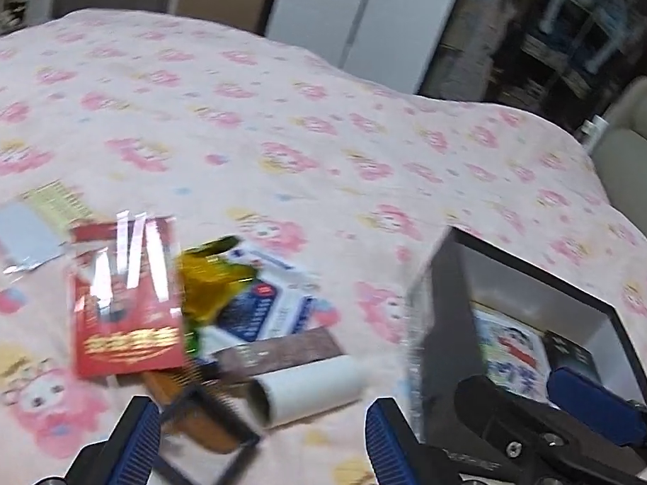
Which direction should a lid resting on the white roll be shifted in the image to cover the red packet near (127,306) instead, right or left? Left
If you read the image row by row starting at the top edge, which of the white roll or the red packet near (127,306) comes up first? The red packet
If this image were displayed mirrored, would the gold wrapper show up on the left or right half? Right
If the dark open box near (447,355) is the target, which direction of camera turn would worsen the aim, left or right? Left
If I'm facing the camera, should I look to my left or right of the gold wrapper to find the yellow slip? Right
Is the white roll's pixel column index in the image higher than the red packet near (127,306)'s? Yes
